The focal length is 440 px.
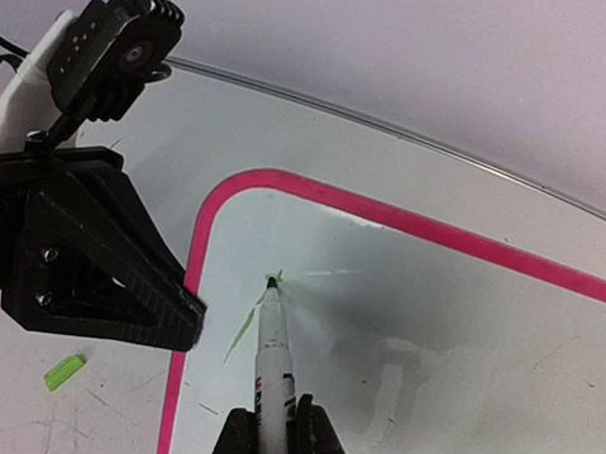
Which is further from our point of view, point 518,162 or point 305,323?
point 518,162

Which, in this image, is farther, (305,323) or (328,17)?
(328,17)

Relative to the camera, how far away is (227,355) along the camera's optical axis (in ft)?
0.511

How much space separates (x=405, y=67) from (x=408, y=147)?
107 mm

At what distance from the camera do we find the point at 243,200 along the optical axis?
141 mm

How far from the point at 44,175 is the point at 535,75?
1.661 ft

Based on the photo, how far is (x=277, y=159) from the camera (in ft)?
1.680

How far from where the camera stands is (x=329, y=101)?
25.12 inches

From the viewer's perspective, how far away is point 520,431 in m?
0.130

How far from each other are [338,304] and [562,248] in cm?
41.2

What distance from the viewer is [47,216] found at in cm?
13.8

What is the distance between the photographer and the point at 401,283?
13.1 centimetres

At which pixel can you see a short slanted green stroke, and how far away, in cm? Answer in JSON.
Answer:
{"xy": [243, 333], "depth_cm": 15.1}

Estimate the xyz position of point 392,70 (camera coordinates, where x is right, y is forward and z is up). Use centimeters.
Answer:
(12.1, 54.5, 20.7)

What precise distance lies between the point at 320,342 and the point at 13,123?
14.5 cm

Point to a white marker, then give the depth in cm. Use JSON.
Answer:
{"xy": [273, 364], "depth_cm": 10.9}

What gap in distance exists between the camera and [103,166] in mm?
179

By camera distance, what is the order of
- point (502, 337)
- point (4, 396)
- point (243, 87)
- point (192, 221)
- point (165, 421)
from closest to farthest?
point (502, 337) < point (165, 421) < point (4, 396) < point (192, 221) < point (243, 87)

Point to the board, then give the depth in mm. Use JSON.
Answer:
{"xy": [486, 333], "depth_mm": 127}

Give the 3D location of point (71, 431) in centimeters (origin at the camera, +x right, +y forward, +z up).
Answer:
(-18.9, 30.0, -17.4)
